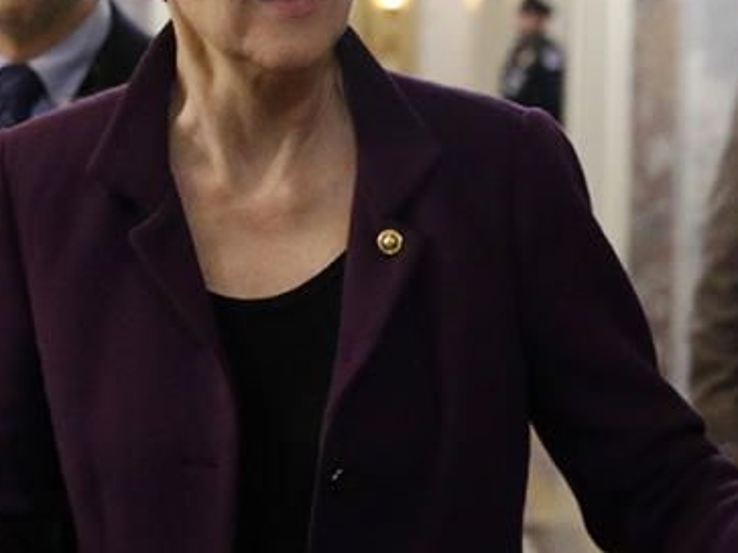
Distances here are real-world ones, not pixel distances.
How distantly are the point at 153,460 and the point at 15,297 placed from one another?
0.73 ft

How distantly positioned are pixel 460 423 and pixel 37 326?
408mm

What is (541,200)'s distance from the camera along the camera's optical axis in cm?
160

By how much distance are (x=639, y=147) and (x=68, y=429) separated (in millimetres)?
4642

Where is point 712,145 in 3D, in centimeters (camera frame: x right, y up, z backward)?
(116, 45, -576)

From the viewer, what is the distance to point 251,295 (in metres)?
1.58

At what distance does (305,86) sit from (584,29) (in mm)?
4589

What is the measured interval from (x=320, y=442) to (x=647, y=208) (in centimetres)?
466

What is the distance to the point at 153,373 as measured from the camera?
153 cm

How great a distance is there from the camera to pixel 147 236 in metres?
1.55

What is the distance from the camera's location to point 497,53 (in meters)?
15.5

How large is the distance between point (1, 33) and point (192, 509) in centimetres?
116

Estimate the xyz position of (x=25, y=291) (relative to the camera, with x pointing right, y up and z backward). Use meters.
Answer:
(-0.33, -0.01, -1.61)

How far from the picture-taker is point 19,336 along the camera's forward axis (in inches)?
63.2

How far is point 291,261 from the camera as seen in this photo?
159 centimetres

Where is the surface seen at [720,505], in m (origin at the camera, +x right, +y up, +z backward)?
(0.32, -0.21, -1.56)

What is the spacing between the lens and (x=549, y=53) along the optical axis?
10683 mm

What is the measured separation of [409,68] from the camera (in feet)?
52.8
